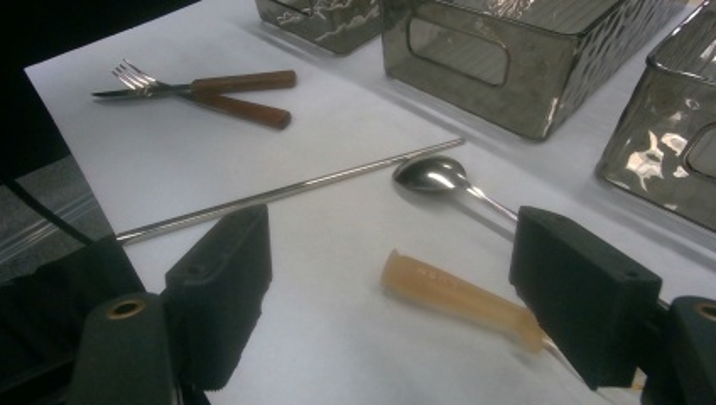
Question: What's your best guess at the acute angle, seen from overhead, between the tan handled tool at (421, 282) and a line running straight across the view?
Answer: 27°.

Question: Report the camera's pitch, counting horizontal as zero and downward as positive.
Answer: 50°.

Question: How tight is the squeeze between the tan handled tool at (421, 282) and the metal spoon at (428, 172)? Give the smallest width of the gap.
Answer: 6 centimetres.

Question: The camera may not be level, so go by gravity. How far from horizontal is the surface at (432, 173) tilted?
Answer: 9°.

